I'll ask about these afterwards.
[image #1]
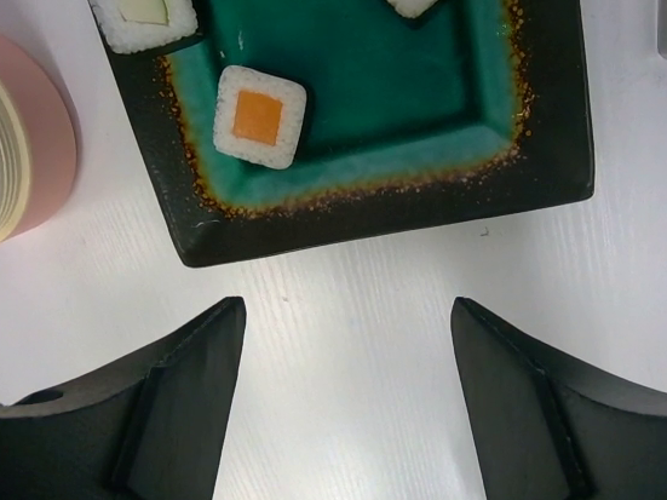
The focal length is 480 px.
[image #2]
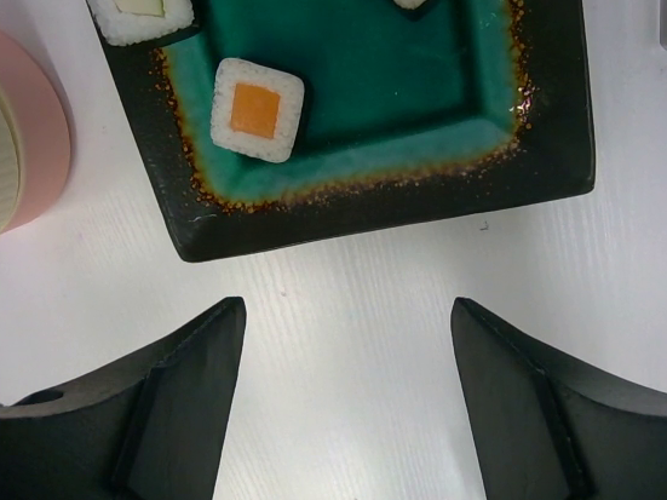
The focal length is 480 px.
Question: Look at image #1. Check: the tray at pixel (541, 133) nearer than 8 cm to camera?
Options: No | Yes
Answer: No

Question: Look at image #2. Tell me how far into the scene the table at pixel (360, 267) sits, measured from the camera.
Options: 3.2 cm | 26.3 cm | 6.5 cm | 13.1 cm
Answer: 26.3 cm

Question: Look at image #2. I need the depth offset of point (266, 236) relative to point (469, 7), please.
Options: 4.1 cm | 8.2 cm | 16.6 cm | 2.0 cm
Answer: 4.1 cm

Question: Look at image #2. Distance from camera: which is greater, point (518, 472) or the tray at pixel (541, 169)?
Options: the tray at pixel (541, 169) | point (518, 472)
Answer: the tray at pixel (541, 169)

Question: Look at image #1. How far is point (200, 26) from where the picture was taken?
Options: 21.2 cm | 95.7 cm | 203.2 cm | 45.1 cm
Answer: 21.2 cm

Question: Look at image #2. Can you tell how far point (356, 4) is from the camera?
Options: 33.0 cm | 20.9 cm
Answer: 20.9 cm

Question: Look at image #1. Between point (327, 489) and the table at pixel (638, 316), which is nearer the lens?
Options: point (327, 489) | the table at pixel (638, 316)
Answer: the table at pixel (638, 316)

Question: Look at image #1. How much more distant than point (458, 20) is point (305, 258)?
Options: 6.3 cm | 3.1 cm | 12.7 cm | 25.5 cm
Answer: 6.3 cm

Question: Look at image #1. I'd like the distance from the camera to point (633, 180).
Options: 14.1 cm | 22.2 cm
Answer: 22.2 cm

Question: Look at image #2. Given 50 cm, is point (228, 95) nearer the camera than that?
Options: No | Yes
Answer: Yes

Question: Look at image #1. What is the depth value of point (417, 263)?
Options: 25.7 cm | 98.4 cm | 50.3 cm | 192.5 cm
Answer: 25.7 cm

